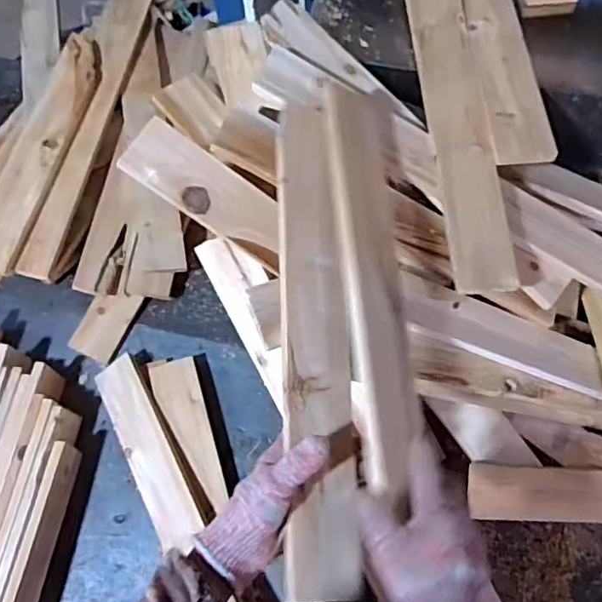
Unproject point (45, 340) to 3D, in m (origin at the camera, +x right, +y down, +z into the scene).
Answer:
(-0.405, 0.066, 0.891)

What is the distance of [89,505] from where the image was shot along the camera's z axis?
77.0 cm

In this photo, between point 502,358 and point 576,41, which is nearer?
point 502,358

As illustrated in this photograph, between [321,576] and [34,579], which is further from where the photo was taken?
[34,579]

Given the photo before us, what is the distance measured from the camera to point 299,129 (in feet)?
1.94

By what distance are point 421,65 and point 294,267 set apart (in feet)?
1.12

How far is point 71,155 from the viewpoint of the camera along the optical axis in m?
0.91

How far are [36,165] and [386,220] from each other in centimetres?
57.7

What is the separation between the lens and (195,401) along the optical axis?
78.7cm

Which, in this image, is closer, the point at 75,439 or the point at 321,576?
the point at 321,576

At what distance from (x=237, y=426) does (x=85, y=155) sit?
1.603ft

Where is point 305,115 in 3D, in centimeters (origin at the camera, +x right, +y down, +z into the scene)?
(0.5, -18.9, 60.2)

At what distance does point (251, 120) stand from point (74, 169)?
405 mm

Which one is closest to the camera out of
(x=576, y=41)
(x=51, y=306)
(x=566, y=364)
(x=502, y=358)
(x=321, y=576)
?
(x=321, y=576)

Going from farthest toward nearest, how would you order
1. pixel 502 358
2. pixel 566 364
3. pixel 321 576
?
pixel 566 364
pixel 502 358
pixel 321 576

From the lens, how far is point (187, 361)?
0.83 meters

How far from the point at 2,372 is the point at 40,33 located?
0.64 metres

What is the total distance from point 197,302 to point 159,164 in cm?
33.5

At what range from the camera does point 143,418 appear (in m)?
0.78

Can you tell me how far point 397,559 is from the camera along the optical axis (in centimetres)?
41.4

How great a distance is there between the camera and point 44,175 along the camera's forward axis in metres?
0.88

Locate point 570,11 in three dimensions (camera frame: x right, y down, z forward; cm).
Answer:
(35.4, -37.4, 76.3)

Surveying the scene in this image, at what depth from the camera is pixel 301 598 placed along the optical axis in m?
0.45
